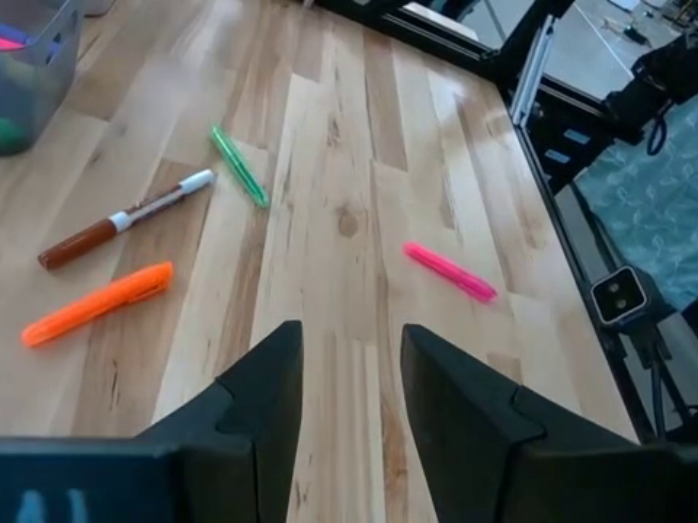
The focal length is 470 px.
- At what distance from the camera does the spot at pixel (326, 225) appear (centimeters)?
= 37.8
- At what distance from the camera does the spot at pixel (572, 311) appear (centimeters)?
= 44.8
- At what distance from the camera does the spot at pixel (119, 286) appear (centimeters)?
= 25.8
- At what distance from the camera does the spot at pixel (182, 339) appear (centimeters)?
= 26.6
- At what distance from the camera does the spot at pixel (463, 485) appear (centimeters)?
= 7.6
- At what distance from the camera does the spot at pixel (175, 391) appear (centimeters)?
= 24.6
